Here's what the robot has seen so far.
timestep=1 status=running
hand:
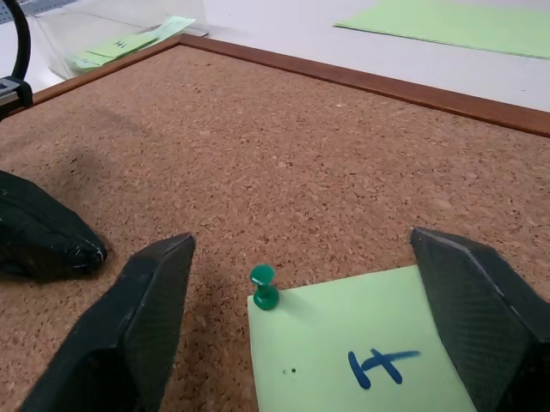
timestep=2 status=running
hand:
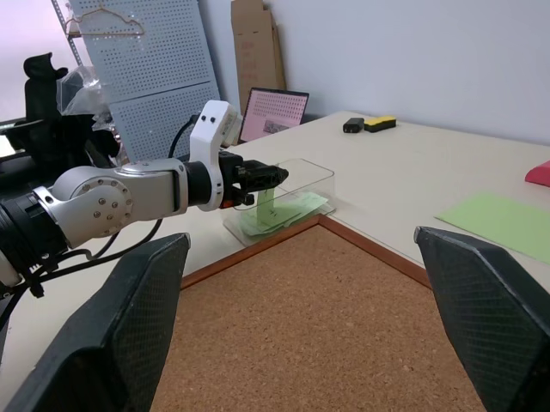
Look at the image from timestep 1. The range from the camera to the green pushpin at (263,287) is 0.098 meters.
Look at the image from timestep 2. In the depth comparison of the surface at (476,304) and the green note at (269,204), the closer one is the surface at (476,304).
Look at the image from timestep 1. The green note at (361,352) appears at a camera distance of 0.089 meters.
